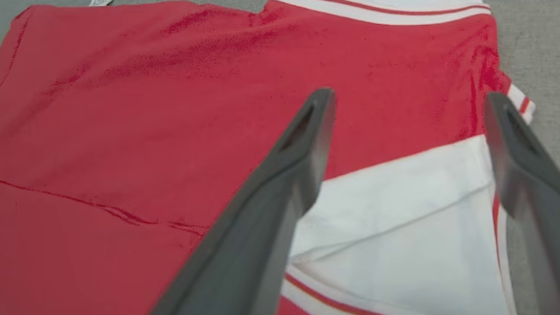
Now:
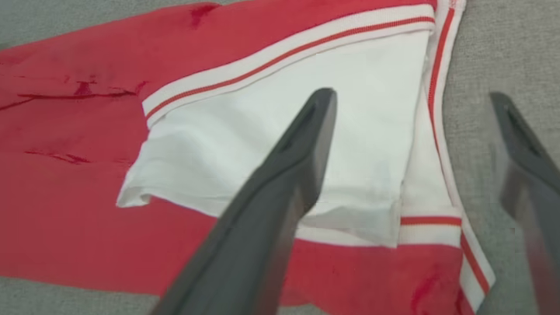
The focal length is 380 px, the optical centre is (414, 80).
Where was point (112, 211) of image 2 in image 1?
[160, 276]
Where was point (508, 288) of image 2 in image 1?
out of view
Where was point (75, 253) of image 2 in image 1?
[115, 314]
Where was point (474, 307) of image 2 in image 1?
out of view
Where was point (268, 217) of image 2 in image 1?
on the gripper
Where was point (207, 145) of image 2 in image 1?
hidden
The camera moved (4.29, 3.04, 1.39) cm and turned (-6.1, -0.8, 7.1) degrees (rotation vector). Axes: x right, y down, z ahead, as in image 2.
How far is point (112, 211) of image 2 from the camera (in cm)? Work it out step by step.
Same point in image 1: (160, 276)
Lens distortion: too large to triangulate
Depth by eye ≈ 20.5 cm
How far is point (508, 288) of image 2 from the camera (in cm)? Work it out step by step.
Same point in image 1: out of view, so can't triangulate
Depth by eye ≈ 15.8 cm
